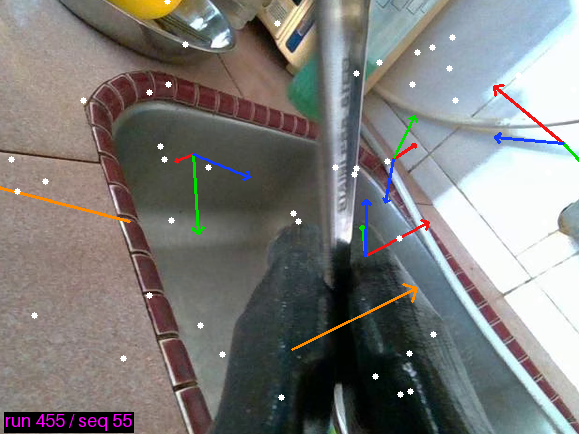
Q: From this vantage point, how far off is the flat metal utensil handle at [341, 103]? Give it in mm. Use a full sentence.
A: The z-distance from the camera to the flat metal utensil handle at [341, 103] is 60 millimetres.
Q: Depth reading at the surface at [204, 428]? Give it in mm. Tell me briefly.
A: The surface at [204, 428] sits 133 millimetres from the camera.
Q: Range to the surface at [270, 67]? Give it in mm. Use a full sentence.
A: Judging by eye, the surface at [270, 67] is 416 millimetres from the camera.
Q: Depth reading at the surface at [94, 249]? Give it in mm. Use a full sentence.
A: Looking through the camera, the surface at [94, 249] is about 150 millimetres away.
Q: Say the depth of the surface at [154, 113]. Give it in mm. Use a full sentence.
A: The image puts the surface at [154, 113] at a depth of 264 millimetres.
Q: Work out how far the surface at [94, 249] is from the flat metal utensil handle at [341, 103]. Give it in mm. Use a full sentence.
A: The Euclidean distance from the surface at [94, 249] to the flat metal utensil handle at [341, 103] measures 128 millimetres.
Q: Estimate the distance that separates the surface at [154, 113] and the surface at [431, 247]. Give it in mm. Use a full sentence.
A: The straight-line distance between the surface at [154, 113] and the surface at [431, 247] is 291 millimetres.
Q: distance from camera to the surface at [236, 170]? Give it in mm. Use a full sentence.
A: From the lens, the surface at [236, 170] is about 370 millimetres away.
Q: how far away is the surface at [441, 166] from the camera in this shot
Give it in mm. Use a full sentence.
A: The surface at [441, 166] appears at a camera distance of 471 millimetres.
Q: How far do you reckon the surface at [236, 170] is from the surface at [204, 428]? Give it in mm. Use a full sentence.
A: The distance from the surface at [236, 170] to the surface at [204, 428] is 266 millimetres.
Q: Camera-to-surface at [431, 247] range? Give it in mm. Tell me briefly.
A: The depth at the surface at [431, 247] is 388 millimetres.
